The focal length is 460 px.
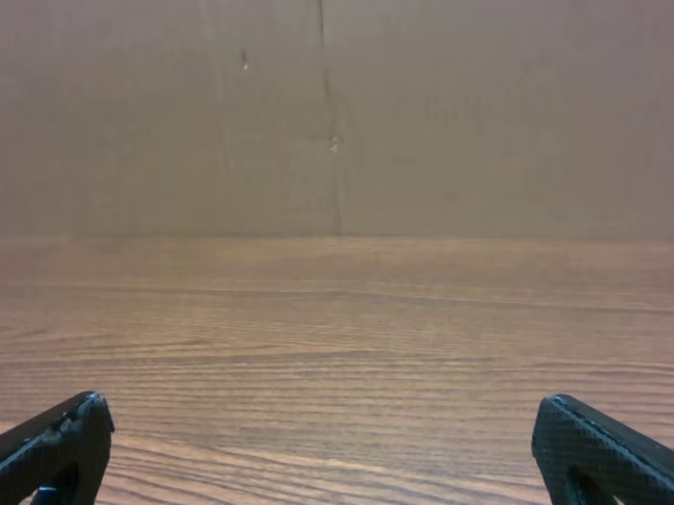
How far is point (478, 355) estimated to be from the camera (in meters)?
0.397

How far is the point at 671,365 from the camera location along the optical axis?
0.371 m

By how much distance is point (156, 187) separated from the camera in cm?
65.5

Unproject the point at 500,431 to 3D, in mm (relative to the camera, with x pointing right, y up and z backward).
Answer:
(114, -125, -322)

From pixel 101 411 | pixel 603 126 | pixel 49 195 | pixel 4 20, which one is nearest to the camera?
pixel 101 411

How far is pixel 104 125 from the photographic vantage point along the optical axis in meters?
0.620

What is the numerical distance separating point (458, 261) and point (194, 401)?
34.3 centimetres

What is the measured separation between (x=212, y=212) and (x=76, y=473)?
1.975 feet

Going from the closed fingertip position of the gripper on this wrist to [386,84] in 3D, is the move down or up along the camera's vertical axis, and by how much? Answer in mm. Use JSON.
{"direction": "up", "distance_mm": 234}

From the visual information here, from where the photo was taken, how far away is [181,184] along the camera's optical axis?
0.646 metres

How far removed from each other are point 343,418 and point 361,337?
0.101m

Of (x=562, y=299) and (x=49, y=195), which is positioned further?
(x=49, y=195)

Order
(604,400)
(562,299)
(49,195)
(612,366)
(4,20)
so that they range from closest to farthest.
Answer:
(604,400) → (612,366) → (562,299) → (4,20) → (49,195)

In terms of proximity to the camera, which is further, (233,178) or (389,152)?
(233,178)

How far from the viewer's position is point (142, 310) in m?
0.495

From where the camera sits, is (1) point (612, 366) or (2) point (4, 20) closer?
(1) point (612, 366)

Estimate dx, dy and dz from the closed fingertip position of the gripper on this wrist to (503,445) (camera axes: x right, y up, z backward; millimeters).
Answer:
(116, -96, -216)

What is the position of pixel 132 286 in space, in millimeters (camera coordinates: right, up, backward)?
(-250, -42, -548)

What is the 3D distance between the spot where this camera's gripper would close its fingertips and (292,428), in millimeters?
259

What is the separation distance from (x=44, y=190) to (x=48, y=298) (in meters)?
0.240

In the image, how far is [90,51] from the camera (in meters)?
0.573

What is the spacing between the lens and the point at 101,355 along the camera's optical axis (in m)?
0.427

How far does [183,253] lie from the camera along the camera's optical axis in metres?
0.630

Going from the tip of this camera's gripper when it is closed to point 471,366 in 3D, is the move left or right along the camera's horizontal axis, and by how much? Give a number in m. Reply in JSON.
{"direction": "right", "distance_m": 0.115}

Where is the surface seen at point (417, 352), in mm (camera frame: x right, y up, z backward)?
(71, -89, -406)

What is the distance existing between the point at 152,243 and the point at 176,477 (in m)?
0.437

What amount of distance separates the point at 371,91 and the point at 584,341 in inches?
13.96
